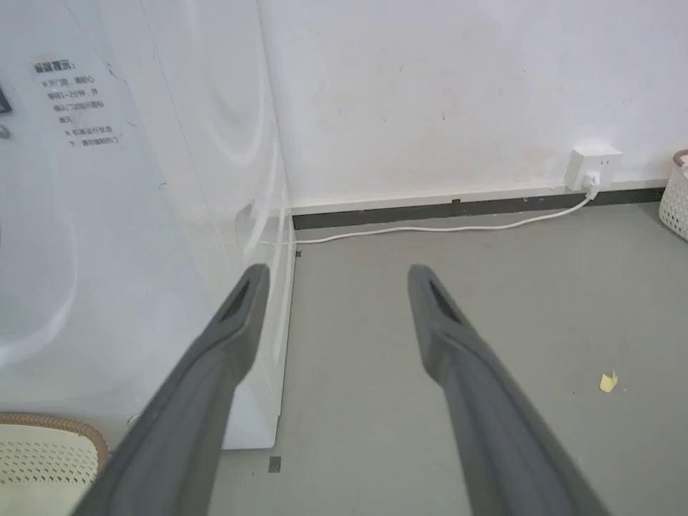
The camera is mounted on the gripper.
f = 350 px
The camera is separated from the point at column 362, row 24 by 61.3 cm.
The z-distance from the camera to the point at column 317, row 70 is 65.6 cm.
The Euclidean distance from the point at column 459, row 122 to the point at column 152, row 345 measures 69.2 cm.
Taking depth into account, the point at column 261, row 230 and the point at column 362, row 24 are 42.8 cm apart.
